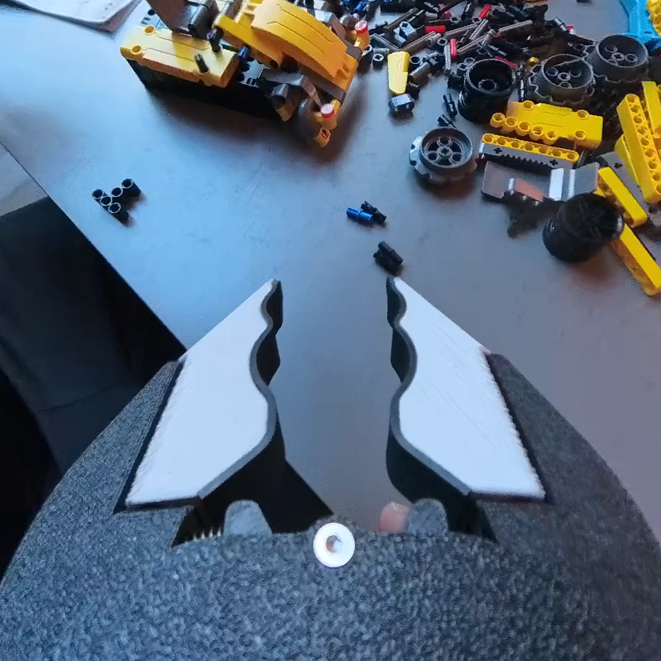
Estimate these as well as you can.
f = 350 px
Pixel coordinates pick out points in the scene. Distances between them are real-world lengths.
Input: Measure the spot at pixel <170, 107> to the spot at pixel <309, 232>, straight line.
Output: 141 mm.
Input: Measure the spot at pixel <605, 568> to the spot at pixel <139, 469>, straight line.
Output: 79 mm.
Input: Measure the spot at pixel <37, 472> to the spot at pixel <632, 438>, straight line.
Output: 352 mm.
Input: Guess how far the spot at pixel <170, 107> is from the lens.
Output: 239 mm.
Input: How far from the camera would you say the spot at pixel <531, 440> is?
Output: 72 mm.
